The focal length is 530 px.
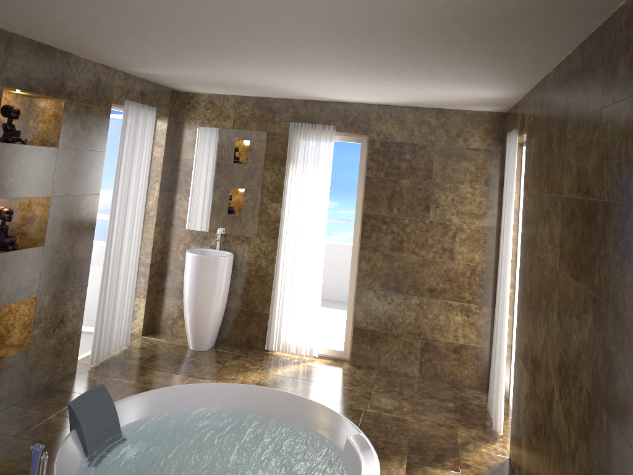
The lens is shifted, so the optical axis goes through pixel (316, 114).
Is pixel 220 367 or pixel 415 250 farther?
pixel 415 250

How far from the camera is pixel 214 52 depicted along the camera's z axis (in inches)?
138

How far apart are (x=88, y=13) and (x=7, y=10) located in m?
0.49

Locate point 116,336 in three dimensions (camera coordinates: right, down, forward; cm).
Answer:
(-179, 198, 478)

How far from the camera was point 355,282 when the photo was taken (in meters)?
5.23

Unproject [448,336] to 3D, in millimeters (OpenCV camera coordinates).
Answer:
(1209, 2029, 4894)

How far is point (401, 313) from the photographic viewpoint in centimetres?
500

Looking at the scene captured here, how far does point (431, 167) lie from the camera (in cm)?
510

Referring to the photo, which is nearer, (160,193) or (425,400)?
(425,400)

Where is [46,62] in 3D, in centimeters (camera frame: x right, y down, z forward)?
(-191, -36, 377)

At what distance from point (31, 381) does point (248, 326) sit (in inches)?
79.3

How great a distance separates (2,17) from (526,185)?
3.47m

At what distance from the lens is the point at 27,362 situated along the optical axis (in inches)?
149

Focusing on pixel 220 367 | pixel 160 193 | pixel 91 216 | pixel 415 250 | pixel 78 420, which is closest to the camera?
pixel 78 420

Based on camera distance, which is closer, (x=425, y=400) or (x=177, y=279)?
(x=425, y=400)

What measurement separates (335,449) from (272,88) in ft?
9.30

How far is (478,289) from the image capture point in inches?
192

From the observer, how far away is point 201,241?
217 inches

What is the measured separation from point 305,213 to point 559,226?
2.97 meters

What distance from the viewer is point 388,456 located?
10.6ft

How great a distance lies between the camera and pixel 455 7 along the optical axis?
215 centimetres

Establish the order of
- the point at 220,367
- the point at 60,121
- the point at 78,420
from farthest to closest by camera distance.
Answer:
the point at 220,367, the point at 60,121, the point at 78,420

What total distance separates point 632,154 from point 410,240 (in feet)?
11.4
